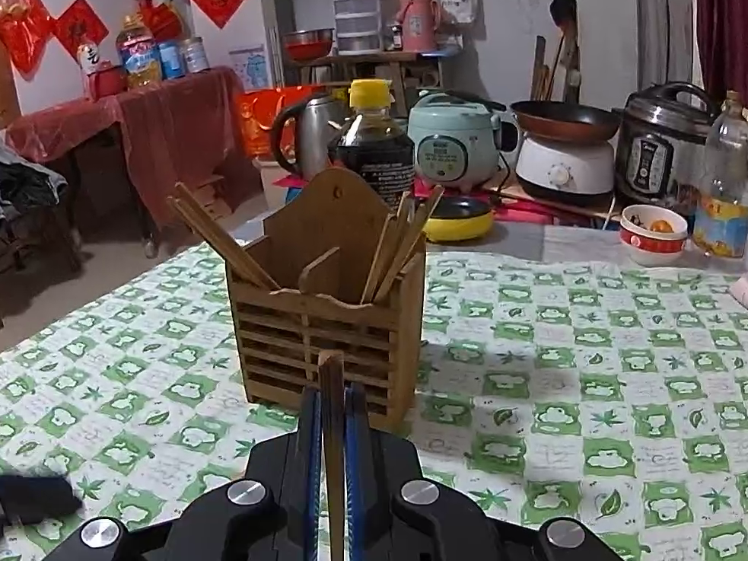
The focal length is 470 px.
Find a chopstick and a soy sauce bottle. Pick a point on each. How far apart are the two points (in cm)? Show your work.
Chopstick: at (246, 267), depth ≈ 35.8 cm
Soy sauce bottle: at (373, 144), depth ≈ 36.3 cm
Offset in the image plane ≈ 14.0 cm
Depth offset = 36.3 - 35.8 = 0.5 cm
Distance = sqrt(offset in the image plane^2 + depth offset^2) = sqrt(14.0^2 + 0.5^2) = 14.0 cm
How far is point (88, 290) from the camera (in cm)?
183.6
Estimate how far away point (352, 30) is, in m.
2.077
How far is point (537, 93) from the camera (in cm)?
214.7
